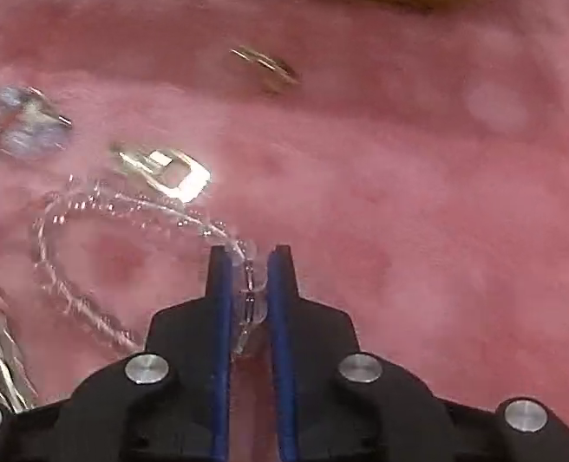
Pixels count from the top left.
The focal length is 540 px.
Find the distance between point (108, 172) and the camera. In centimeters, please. 15 centimeters from the camera.
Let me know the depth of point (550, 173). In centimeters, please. Approximately 15 centimeters.
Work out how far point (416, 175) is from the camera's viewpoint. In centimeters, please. About 15 centimeters from the camera.
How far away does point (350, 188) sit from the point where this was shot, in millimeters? Somewhere near 148 millimeters.
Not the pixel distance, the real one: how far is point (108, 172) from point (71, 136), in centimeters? Estimated: 2 centimeters.
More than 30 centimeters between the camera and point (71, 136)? no
